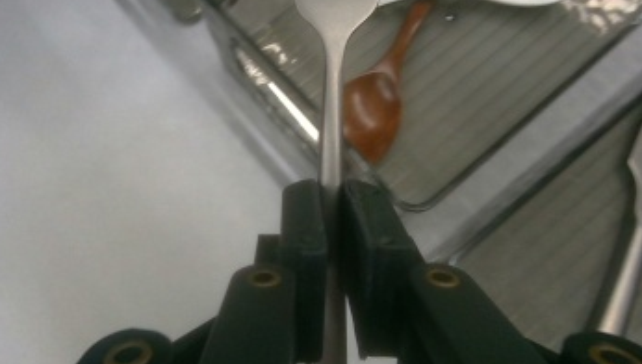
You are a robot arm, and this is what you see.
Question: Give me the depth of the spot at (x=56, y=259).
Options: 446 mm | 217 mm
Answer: 217 mm

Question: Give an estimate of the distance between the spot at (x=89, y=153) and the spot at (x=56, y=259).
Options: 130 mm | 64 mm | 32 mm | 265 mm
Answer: 64 mm

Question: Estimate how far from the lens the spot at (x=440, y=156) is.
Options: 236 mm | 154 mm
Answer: 236 mm

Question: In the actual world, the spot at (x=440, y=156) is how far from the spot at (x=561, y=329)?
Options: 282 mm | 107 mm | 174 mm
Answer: 107 mm

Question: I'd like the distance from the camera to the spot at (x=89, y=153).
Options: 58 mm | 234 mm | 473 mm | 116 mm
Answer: 234 mm

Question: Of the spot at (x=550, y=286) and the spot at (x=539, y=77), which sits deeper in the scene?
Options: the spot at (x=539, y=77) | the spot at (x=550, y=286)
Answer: the spot at (x=539, y=77)

